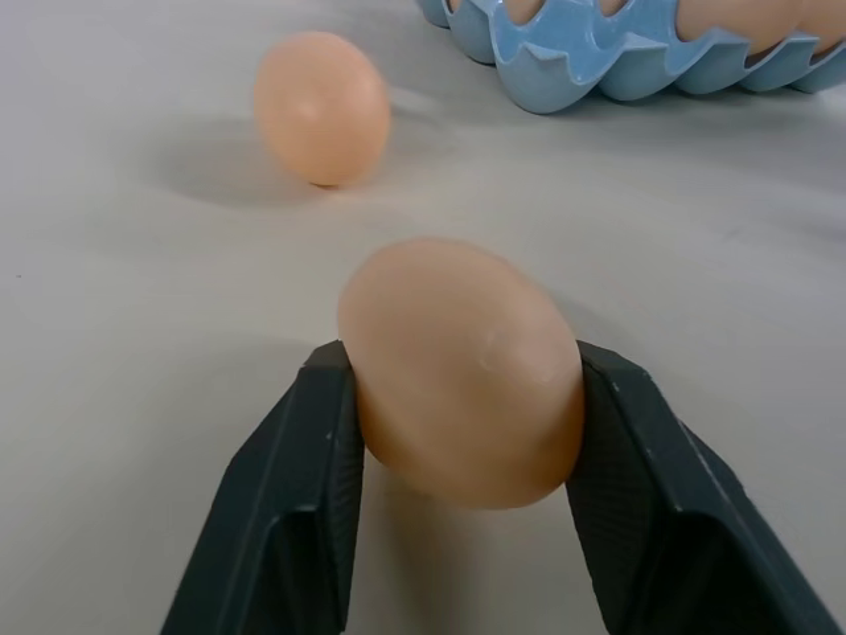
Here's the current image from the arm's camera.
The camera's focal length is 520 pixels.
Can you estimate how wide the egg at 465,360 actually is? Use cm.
3.6cm
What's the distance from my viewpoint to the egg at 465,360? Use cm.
7.5cm
